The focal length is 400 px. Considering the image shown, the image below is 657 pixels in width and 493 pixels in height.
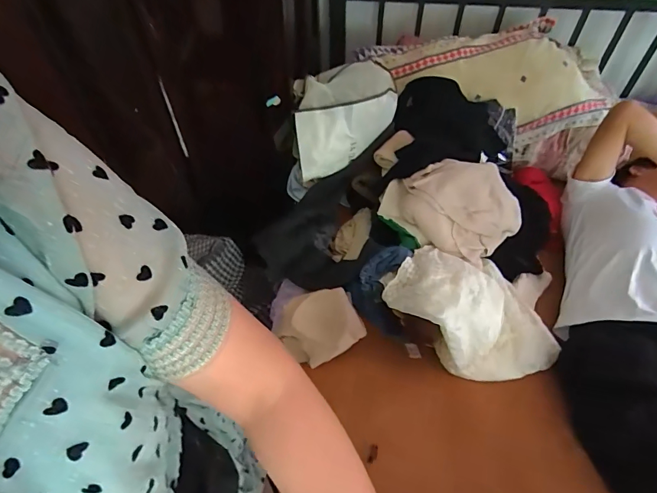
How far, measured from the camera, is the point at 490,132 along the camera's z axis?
1236 mm

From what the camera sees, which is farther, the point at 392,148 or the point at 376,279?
the point at 392,148

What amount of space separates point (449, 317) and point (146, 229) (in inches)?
27.04

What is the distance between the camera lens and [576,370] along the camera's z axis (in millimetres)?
850

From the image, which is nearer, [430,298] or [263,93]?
[430,298]

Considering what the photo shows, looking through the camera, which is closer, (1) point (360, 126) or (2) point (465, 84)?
(1) point (360, 126)

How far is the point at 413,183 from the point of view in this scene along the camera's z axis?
1.012m

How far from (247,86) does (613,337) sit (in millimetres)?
1172

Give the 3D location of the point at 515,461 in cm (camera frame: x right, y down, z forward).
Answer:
(38.8, 44.6, 81.9)

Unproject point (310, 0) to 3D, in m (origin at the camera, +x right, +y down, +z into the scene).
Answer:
(-0.054, -0.738, 1.187)

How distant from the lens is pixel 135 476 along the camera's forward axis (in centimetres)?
25.3

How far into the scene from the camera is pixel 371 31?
1.341 m

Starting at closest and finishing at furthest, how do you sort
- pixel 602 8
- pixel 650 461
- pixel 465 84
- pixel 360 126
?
pixel 650 461 < pixel 360 126 < pixel 465 84 < pixel 602 8

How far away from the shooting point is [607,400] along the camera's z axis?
2.631ft

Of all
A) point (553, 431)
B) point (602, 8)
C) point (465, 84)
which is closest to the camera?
point (553, 431)

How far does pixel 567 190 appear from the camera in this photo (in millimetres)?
1187

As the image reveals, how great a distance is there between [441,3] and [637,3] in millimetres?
639

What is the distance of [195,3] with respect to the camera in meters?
1.118

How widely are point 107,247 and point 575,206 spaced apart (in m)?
1.273

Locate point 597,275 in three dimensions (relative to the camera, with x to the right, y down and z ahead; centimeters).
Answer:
(65.5, 7.0, 96.4)

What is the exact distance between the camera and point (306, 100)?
103.0 centimetres

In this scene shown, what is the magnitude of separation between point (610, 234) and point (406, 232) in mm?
521

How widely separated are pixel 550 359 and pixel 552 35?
1.225 meters
